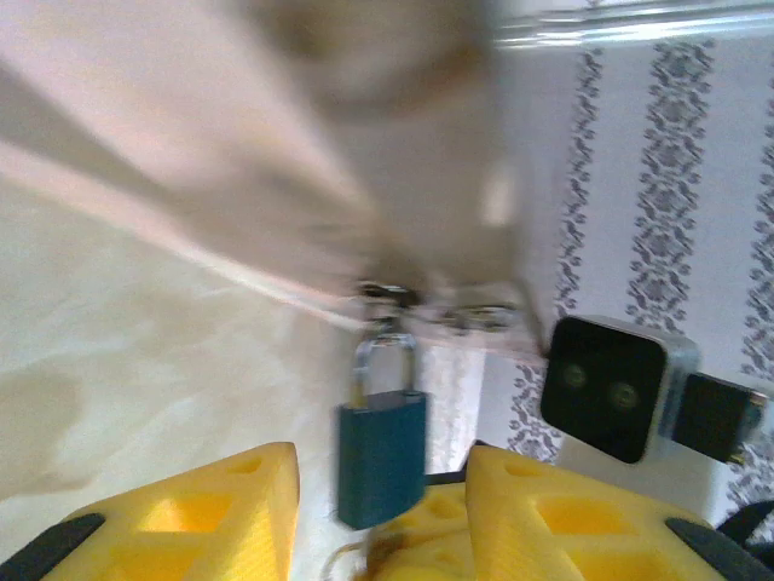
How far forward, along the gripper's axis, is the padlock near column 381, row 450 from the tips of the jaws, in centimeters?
0.5 cm
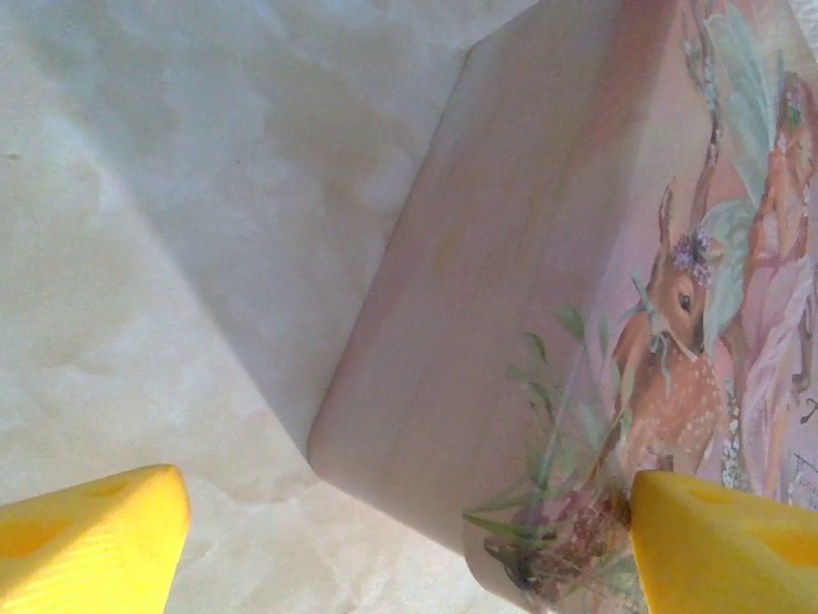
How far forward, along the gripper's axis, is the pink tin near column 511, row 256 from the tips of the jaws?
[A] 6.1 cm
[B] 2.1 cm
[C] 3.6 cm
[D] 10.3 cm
[C] 3.6 cm
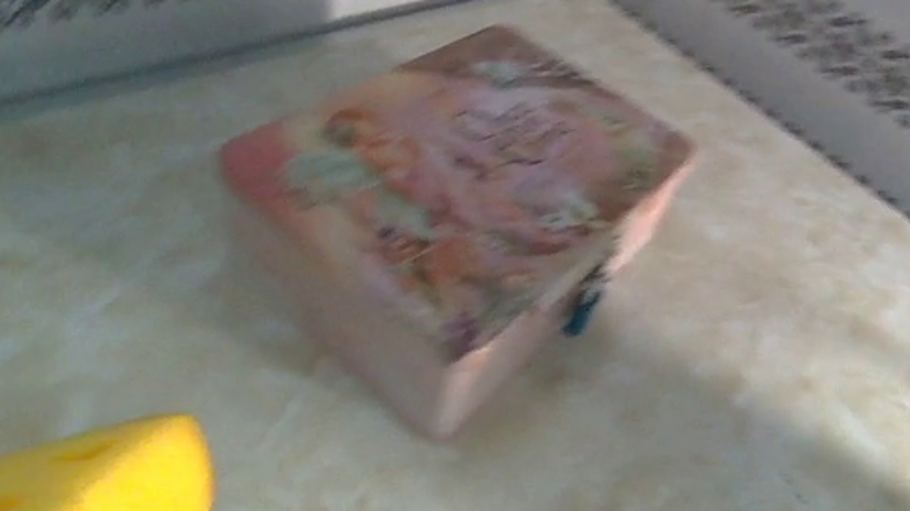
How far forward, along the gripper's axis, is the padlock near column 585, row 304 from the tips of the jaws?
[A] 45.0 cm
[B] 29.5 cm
[B] 29.5 cm
